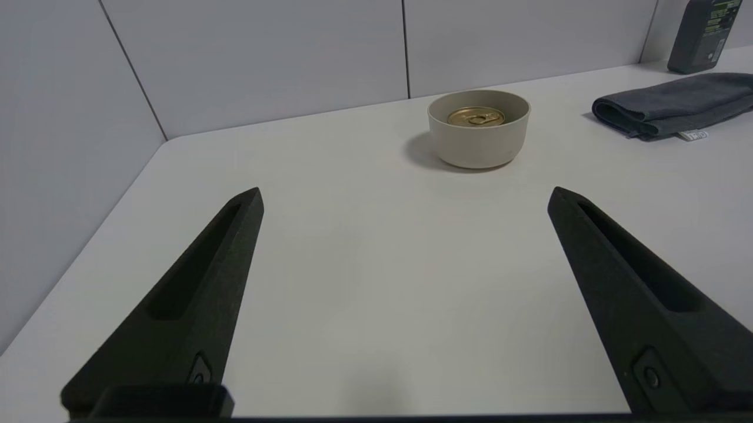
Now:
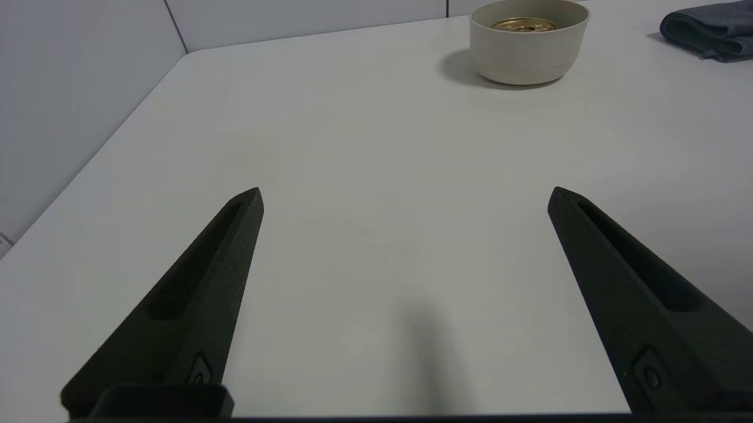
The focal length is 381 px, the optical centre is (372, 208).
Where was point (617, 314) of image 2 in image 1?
on the gripper
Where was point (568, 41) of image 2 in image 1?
[514, 133]
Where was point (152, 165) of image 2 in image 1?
[136, 264]
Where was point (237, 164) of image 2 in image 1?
hidden
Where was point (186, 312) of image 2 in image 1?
on the gripper
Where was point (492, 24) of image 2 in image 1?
[448, 115]
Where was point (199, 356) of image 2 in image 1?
on the gripper
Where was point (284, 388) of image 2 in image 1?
out of view
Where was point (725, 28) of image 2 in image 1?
[642, 114]
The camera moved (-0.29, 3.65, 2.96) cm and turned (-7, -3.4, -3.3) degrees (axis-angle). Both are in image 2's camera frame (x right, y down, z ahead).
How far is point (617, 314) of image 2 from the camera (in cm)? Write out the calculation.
Same point in image 1: it moves with the camera, so can't triangulate
Estimated depth ≈ 8.5 cm
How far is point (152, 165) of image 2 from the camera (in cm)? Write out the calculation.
Same point in image 1: (136, 264)
Lens distortion: small
Corrected for the turn = (136, 264) rotated by (7, 3.4, 3.3) degrees = (167, 204)
Disparity in y = 204 - 165 = 39 px
Pixels from centre = 204 - 208 = -4 px
Depth = (focal length · move down - pixels from centre · move ahead) / disparity = (381 · 3.65 - (-4) · 2.96) / 39 = (1390.65 - (-11.84)) / 39 = 1402.49 / 39 = 36.0 cm
